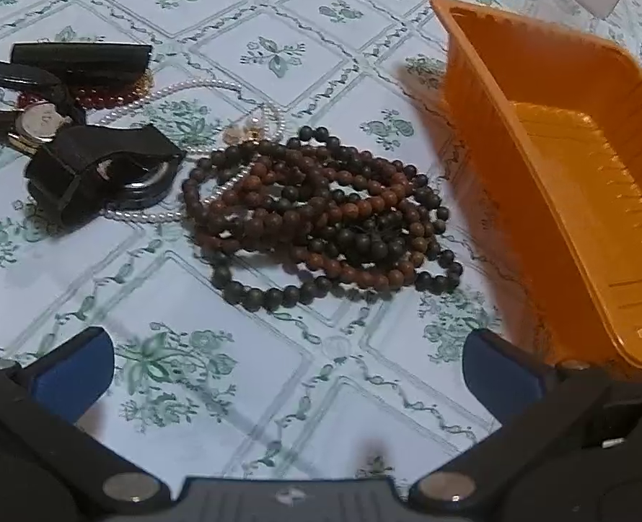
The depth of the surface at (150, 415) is 6.8 inches.
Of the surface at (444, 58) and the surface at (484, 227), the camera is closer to the surface at (484, 227).
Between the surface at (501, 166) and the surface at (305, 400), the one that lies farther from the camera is the surface at (501, 166).
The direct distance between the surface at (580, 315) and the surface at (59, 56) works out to 10.8 inches.
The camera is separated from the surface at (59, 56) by 8.9 inches.
